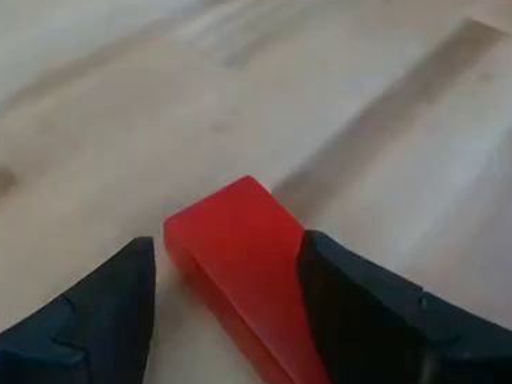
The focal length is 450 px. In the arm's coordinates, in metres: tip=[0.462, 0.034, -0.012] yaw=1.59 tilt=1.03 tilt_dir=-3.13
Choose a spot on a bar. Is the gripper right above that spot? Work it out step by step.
Bar: at (252, 280)
Going straight down, the gripper lands at: (235, 255)
Gap right in the image ≈ 0.004 m
Gap up in the image ≈ -0.008 m
Image right, in the arm's axes = (cos(yaw), sin(yaw)) = (cos(1.59), sin(1.59)) = (-0.019, 1.000)
Image up, in the arm's axes = (-sin(yaw), cos(yaw)) = (-1.000, -0.019)
Move = gap right × image right + gap up × image up = 0.004 × (-0.019, 1.000) + (-0.008) × (-1.000, -0.019) = (0.008, 0.004) m
Goal = tip + move = (0.462, 0.034) + (0.008, 0.004) = (0.470, 0.038) m
Length of the move = √(0.008² + 0.004²) = 0.009 m
Lined up (within 0.02 m)? 0.009 < 0.02, so yes
